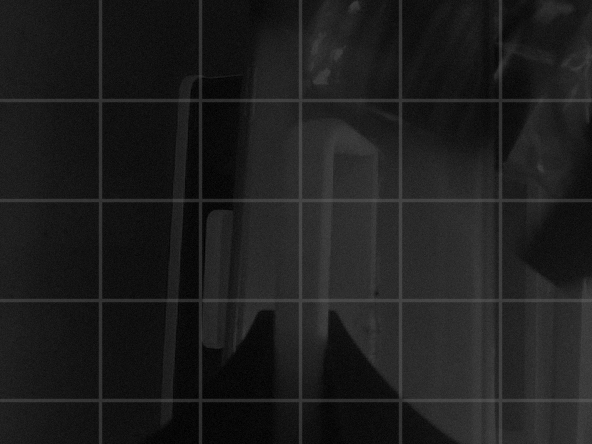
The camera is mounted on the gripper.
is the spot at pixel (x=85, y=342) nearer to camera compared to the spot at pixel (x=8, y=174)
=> no
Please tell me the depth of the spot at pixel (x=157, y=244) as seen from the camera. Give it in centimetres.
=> ~36.5 cm
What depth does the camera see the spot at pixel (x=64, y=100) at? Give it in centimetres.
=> ~28.9 cm
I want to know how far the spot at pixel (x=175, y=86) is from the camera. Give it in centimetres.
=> ~38.4 cm
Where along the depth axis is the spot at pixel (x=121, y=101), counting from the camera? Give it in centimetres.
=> ~33.1 cm
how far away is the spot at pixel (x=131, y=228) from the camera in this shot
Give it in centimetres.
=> ~33.9 cm
